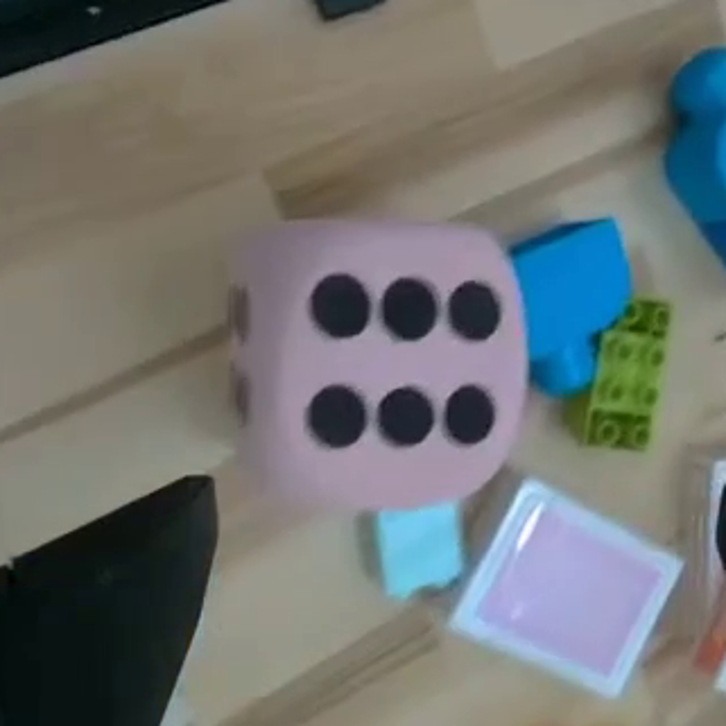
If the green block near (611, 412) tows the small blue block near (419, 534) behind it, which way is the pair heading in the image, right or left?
right
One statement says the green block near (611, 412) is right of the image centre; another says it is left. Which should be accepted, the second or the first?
the first
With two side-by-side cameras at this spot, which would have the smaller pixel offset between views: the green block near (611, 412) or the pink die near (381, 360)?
the green block
